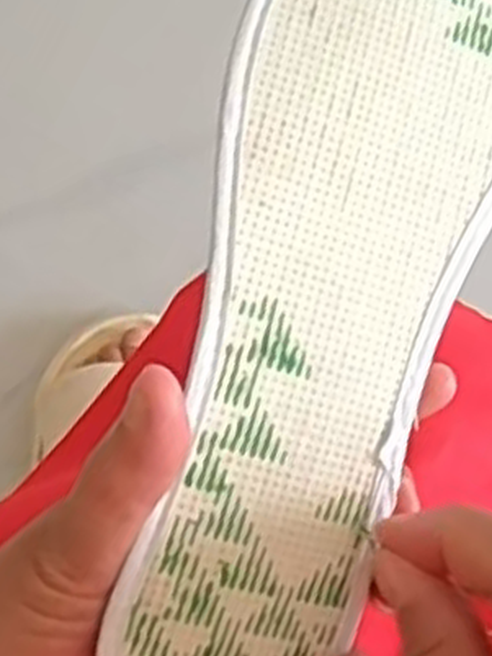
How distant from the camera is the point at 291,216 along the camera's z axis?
0.237 meters

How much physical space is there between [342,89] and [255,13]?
0.090 feet

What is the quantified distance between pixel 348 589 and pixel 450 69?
0.130m

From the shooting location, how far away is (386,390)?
0.804 feet

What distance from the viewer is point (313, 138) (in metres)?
0.238

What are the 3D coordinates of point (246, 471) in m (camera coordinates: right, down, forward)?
(0.000, 0.033, 0.236)

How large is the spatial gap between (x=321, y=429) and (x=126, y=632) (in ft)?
0.207

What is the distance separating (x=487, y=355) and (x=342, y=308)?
0.151 m

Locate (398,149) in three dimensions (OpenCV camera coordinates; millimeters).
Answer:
(37, -44, 245)

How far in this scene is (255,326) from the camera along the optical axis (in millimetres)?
234

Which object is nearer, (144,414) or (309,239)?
(144,414)

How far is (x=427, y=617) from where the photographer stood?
0.746ft

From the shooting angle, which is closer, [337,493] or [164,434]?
[164,434]

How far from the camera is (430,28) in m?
0.248

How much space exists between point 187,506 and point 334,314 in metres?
0.055

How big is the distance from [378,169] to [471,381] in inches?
5.63

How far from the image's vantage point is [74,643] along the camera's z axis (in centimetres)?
23.7

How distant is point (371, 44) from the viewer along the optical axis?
0.243m

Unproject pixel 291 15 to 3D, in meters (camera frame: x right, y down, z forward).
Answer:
(0.011, -0.075, 0.238)

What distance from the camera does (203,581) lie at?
0.780 feet
